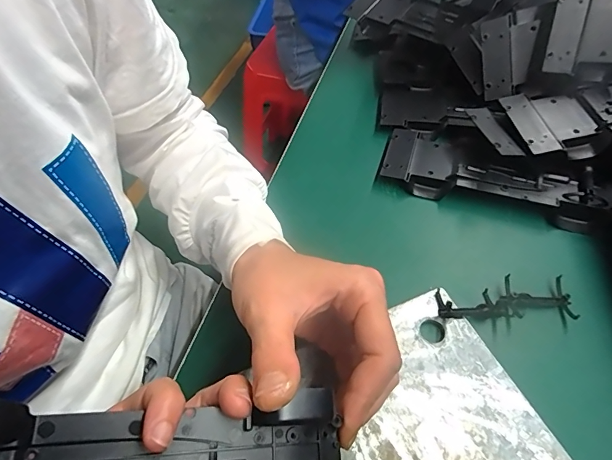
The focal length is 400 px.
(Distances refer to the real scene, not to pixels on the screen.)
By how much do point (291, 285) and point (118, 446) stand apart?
0.108 metres

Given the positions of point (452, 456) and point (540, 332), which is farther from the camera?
point (540, 332)

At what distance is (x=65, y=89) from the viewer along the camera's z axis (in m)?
0.230

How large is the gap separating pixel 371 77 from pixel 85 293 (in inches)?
15.68

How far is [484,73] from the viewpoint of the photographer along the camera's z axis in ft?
1.322

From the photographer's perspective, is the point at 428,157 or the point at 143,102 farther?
the point at 428,157

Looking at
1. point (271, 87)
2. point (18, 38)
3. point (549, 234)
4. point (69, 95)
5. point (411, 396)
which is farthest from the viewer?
point (271, 87)

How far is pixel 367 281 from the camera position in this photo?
0.215 metres

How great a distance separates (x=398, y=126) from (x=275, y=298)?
279 millimetres

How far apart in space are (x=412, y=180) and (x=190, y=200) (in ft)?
0.665

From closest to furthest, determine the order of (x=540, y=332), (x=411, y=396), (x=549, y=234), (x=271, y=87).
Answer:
(x=411, y=396) → (x=540, y=332) → (x=549, y=234) → (x=271, y=87)

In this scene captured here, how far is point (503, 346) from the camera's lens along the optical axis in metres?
0.293

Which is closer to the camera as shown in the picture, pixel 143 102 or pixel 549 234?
pixel 143 102

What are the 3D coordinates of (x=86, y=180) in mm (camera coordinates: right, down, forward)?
(-137, -31, 250)

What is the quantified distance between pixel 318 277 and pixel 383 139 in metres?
0.251

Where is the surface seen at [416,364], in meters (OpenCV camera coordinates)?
(0.076, 0.092, 0.272)

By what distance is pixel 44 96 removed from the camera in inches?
8.65

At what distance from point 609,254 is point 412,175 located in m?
0.174

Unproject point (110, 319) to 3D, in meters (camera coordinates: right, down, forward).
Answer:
(-0.167, 0.076, 0.337)

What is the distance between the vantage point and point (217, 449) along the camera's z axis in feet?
0.553

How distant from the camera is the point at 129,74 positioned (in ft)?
0.973

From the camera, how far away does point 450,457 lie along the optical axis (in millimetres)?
237

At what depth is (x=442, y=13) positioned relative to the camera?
0.460 meters
